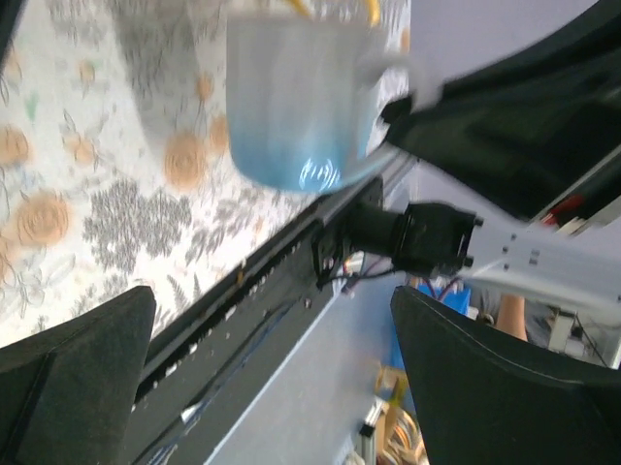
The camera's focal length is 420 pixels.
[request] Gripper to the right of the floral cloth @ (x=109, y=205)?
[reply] yes
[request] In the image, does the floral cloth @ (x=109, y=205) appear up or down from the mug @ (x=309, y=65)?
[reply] down
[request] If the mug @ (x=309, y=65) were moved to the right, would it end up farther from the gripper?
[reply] yes
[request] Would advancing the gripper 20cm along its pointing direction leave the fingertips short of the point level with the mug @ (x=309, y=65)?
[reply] no
